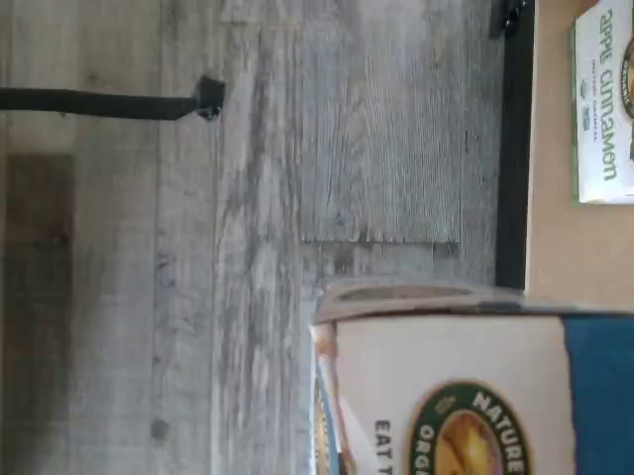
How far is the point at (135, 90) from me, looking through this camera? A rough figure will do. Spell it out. nineteen inches
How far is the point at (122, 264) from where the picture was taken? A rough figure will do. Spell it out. nineteen inches
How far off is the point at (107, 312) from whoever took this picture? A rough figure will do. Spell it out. nineteen inches
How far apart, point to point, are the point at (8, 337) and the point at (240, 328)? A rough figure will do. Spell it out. seven inches
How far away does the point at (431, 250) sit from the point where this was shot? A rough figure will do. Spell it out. nineteen inches
